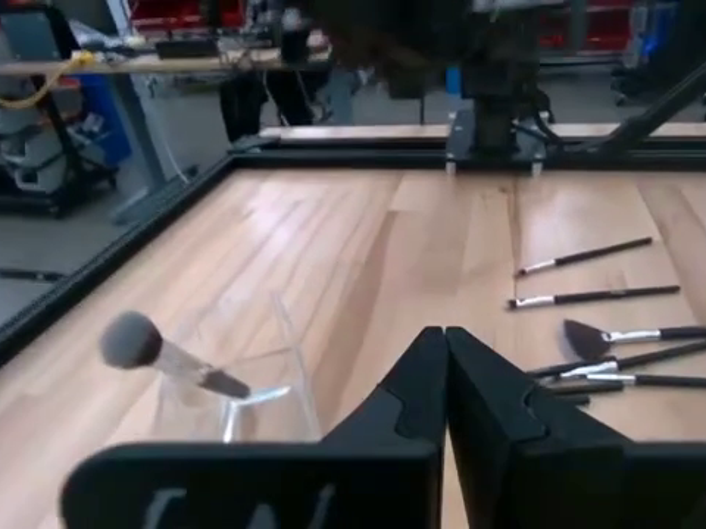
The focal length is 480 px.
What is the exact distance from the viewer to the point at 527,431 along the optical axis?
58 millimetres

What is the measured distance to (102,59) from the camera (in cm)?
216.4

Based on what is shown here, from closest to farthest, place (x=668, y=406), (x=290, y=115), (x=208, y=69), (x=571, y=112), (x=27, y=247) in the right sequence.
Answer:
1. (x=668, y=406)
2. (x=208, y=69)
3. (x=290, y=115)
4. (x=27, y=247)
5. (x=571, y=112)

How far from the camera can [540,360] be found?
1.054 ft

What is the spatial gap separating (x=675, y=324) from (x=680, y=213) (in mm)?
187

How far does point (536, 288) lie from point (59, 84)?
3.062 metres

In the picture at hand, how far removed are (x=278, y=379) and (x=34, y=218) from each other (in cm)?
310.0

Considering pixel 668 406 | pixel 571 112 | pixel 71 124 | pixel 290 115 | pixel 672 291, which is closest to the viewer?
pixel 668 406

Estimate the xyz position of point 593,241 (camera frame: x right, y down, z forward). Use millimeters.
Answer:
(232, -22, 437)

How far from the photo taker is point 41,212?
2.930 m

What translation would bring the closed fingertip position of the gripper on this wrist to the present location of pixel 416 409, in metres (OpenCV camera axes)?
(-0.012, 0.000, -0.041)

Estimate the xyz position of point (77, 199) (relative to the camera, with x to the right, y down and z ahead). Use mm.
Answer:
(-1598, -381, 2948)

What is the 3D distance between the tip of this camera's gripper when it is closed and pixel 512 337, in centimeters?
25.9

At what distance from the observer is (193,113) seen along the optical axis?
411.6cm

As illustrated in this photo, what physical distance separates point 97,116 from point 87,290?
10.294 feet

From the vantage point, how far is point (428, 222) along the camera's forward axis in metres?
0.509

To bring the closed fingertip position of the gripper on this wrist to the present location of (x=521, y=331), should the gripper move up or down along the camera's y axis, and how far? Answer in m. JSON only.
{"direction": "down", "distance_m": 0.030}

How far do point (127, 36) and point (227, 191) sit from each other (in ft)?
7.370

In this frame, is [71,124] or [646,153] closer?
[646,153]

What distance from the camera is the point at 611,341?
0.322 metres

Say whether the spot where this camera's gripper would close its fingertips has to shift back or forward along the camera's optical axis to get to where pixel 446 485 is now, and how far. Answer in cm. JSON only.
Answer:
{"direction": "forward", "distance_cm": 14.8}

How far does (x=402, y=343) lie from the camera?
35.6 centimetres

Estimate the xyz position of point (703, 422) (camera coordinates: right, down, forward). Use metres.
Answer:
(0.209, 0.095, 0.261)

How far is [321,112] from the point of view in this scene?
2312 mm

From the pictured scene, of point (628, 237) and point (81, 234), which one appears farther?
point (81, 234)

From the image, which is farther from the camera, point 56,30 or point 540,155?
point 56,30

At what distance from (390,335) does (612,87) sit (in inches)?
156.40
